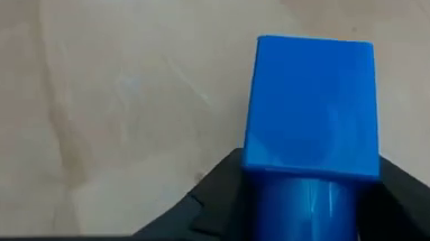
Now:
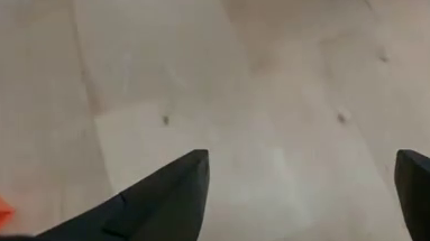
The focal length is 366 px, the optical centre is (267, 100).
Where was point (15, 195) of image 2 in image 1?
out of view
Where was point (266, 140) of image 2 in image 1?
hidden
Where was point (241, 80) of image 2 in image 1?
hidden
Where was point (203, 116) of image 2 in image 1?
hidden
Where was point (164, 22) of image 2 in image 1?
[181, 20]
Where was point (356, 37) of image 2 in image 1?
out of view
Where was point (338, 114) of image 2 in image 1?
out of view
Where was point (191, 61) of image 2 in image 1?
[231, 73]
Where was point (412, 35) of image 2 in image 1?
out of view
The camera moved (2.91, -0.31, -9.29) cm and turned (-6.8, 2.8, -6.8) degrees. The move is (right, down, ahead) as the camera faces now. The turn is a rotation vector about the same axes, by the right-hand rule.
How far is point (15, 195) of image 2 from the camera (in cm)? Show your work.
Match in image 1: out of view, so can't triangulate
Depth ≈ 18.6 cm
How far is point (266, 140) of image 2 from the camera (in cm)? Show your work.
Match in image 1: hidden, so can't triangulate
Depth ≈ 20.7 cm
